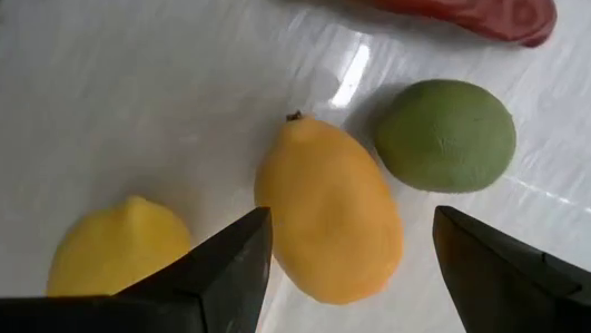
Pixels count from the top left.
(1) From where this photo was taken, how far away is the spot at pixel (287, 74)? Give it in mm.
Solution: ~168 mm.
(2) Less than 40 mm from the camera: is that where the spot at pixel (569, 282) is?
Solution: No.
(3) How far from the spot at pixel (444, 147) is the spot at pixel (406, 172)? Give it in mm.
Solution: ~18 mm.
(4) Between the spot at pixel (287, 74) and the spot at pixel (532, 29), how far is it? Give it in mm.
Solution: ~110 mm.
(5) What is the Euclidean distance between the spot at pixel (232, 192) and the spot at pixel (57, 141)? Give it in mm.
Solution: ~80 mm.
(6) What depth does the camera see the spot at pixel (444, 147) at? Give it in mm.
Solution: ~145 mm.
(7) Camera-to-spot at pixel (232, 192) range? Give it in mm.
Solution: ~178 mm.
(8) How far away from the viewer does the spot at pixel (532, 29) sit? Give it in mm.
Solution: ~150 mm.
